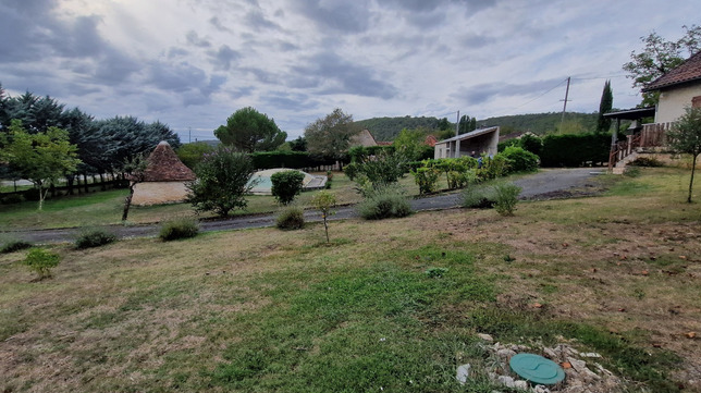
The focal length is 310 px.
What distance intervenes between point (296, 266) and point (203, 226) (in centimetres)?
796

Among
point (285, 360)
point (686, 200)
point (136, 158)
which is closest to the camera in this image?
point (285, 360)

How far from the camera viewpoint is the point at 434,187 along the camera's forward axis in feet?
50.5

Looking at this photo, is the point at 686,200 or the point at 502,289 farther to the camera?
the point at 686,200

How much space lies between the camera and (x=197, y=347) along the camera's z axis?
10.2 feet

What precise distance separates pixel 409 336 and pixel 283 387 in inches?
47.8

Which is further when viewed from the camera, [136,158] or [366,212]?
[136,158]

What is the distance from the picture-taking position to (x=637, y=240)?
5.37 meters

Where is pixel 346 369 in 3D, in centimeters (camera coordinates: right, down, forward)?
(-3, 139, 259)

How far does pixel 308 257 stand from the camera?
6254mm

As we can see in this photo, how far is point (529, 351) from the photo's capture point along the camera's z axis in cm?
266

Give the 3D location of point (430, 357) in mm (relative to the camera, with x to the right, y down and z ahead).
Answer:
(661, 1324, 2654)

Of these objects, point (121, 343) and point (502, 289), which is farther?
point (502, 289)

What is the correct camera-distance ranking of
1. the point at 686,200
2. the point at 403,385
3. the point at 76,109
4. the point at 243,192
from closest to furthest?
the point at 403,385 → the point at 686,200 → the point at 243,192 → the point at 76,109

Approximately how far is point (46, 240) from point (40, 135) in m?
14.9

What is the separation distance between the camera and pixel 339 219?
36.2ft

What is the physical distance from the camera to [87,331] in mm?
3602

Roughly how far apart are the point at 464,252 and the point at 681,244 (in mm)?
3268

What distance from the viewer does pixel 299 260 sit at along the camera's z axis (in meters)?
6.06

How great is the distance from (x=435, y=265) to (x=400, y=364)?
2586 millimetres

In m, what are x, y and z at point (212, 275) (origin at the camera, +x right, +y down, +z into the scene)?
(-2.36, 1.35, 5.41)

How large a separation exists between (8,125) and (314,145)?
91.3 ft

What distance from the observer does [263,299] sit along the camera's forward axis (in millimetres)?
4209
